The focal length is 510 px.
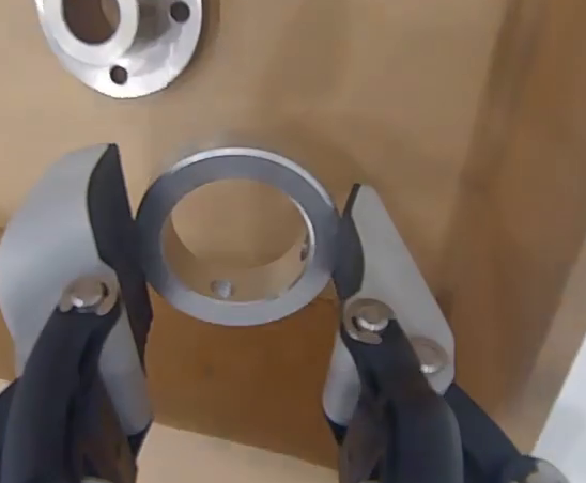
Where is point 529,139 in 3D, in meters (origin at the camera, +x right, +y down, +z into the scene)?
(0.058, -0.025, 0.133)

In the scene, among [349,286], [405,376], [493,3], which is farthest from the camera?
[493,3]

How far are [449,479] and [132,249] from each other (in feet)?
0.260

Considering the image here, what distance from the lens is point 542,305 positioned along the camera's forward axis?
114 millimetres

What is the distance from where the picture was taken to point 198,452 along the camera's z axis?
0.159m

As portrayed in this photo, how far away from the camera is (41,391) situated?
0.075 metres

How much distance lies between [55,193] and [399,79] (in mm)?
107

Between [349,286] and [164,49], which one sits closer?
[349,286]

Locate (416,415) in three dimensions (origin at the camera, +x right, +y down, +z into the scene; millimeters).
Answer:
(18, 25, 81)

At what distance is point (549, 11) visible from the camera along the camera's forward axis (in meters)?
0.132

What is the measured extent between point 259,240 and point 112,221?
86 millimetres

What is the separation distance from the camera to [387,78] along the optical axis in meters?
0.158

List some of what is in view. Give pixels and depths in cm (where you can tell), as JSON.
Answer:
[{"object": "metal ring", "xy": [228, 161]}, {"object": "flanged hub", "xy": [126, 49], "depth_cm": 14.4}]

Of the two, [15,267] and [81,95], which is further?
[81,95]

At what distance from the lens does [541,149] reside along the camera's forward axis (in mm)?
126

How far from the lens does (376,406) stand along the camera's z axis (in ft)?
0.279

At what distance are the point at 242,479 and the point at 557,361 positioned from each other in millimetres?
98

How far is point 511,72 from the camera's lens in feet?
0.489
